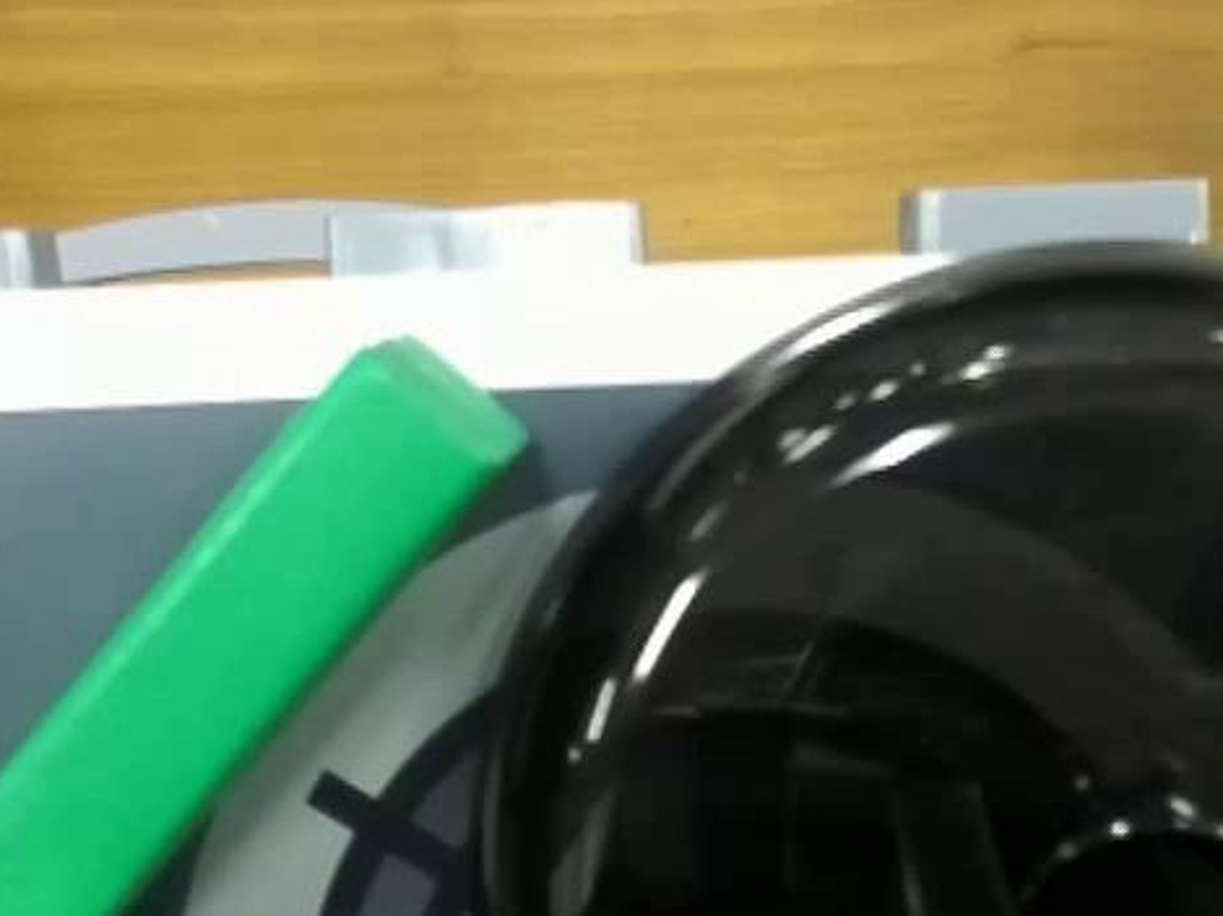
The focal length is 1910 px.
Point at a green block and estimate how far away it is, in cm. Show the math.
Position in the image: (383, 459)
Endpoints: (45, 718), (183, 837)
Apparent span = √((183 - 45)² + (837 - 718)²) = 182 px
Physical span ≈ 1.6 cm
Depth = focal length × physical span / apparent span = 1910 × 1.6 / 182 = 16.8 cm
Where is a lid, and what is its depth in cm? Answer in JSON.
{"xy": [1112, 537], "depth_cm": 17.6}
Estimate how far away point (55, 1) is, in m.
0.662
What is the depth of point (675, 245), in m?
0.694
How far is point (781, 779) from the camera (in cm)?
17.7
